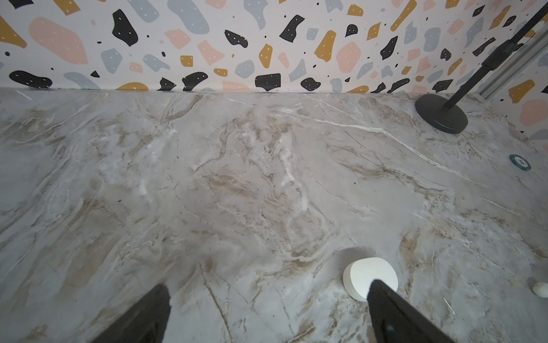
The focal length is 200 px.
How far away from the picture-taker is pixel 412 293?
25.2 centimetres

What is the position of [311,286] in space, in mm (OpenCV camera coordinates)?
(43, 126, 232)

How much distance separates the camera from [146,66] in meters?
0.354

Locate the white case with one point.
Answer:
(367, 276)

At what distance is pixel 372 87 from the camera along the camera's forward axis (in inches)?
20.83

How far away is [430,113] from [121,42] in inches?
24.25

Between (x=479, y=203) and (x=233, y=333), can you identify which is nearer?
(x=233, y=333)

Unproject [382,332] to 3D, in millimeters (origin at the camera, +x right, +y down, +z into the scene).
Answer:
(44, 61, 81)

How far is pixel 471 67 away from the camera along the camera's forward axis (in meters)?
0.564

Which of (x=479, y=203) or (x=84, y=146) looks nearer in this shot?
(x=84, y=146)

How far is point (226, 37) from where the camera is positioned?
0.355 metres

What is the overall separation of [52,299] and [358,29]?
57.3 cm

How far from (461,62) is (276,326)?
2.326ft

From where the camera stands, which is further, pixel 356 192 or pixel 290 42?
pixel 290 42

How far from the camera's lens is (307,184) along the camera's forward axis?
0.313m

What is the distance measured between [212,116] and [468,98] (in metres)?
0.690

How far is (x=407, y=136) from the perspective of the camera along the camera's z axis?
0.430 meters

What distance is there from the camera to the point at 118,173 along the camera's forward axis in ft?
0.860
